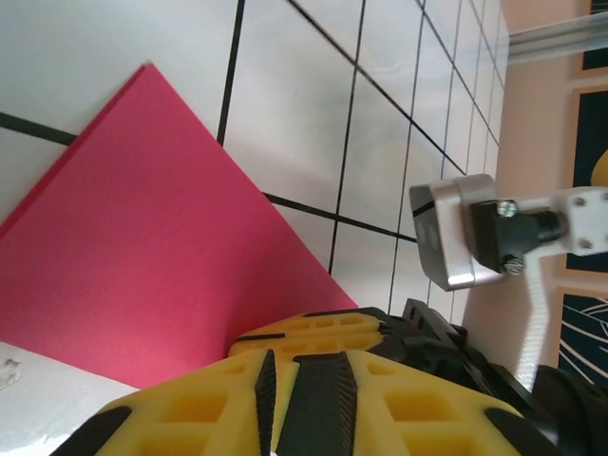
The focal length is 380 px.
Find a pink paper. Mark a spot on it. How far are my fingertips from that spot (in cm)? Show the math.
Where the fingertips would meet: at (307, 367), depth: about 9.4 cm
Pink paper: at (144, 254), depth: about 13.3 cm
Ahead = object depth - fingertip depth = 13.3 - 9.4 = 3.9 cm
Right of the fingertips: about -5.7 cm
Down from the fingertips: about -2.6 cm
Total distance = sqrt(ahead^2 + right^2 + down^2) = sqrt(3.9^2 + (-5.7)^2 + (-2.6)^2) = 7.4 cm
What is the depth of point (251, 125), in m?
0.172
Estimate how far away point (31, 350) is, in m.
0.108
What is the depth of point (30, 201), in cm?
10.5
